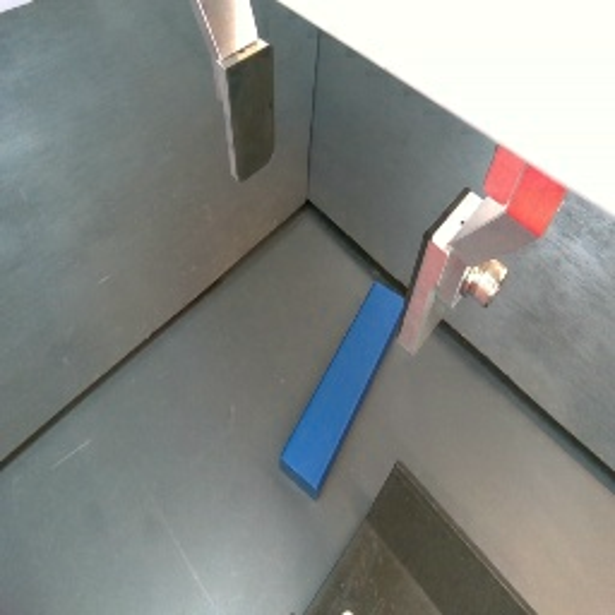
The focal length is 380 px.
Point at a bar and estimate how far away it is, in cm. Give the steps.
Location: (342, 387)
Endpoints: (322, 378), (363, 398)
Apparent span = sqrt((363 - 322)^2 + (398 - 378)^2) = 46 px
Actual span: about 3.4 cm
Distance = focal length * actual span / apparent span = 380 * 3.4 / 46 = 28.1 cm
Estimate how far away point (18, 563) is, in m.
0.252
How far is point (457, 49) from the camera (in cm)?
6.7
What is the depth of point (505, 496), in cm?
27.5
